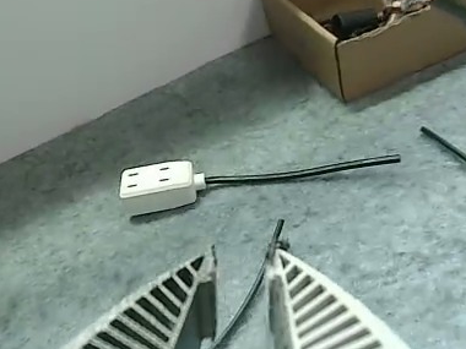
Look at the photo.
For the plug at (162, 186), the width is 32 mm.
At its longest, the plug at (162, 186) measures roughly 56 mm.
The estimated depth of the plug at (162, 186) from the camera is 359 mm.
